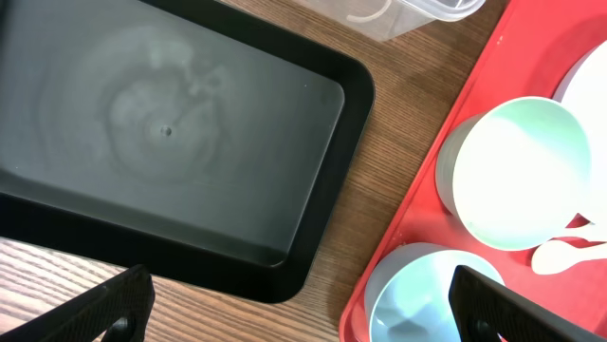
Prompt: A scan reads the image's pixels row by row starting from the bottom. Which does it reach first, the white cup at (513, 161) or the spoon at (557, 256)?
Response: the spoon

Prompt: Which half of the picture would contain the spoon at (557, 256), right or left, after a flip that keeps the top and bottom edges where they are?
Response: left

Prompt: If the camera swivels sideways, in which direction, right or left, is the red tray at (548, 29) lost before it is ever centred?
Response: left

